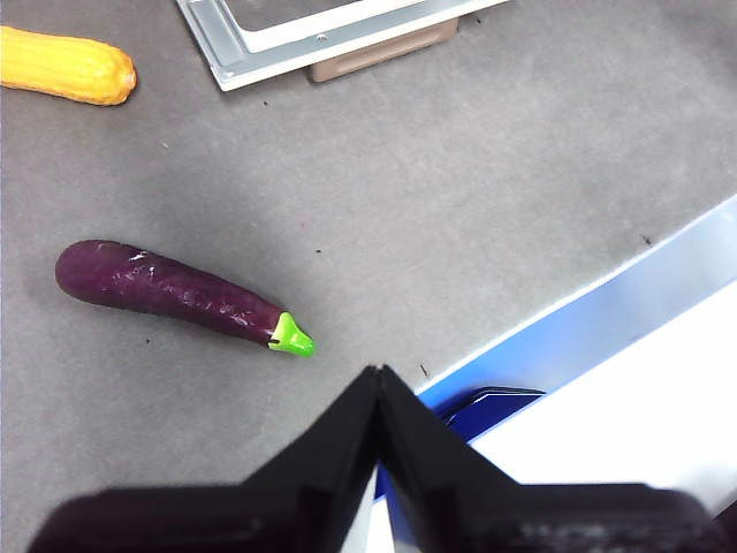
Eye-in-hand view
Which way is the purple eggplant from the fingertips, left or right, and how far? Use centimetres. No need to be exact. Estimate: 12 cm to the left.
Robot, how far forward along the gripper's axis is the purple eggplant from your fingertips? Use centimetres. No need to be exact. 19 cm from the fingertips.
